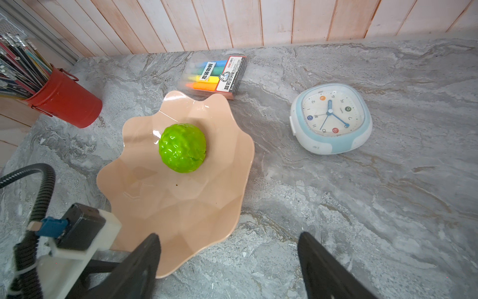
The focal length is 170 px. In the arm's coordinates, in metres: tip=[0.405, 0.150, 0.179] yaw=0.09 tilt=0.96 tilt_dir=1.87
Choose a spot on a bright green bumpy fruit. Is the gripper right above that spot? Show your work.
Bright green bumpy fruit: pixel (183, 139)
Where the gripper would land: (259, 236)
Error right in the picture ~ -0.089 m
Error up in the picture ~ 0.119 m
Picture right, in the arm's axes = (cos(yaw), sin(yaw)) = (cos(0.09), sin(0.09)) = (0.996, 0.090)
Picture up, in the arm's axes = (-sin(yaw), cos(yaw)) = (-0.090, 0.996)
Move = error right * picture right + error up * picture up = -0.089 * (0.996, 0.090) + 0.119 * (-0.090, 0.996) = (-0.099, 0.111) m
Target = tip + move = (0.405, 0.150) + (-0.099, 0.111) = (0.306, 0.261) m
Length of the move = sqrt((-0.099)**2 + 0.111**2) = 0.149 m
Lined up (within 0.02 m)? 0.149 >= 0.02, so no
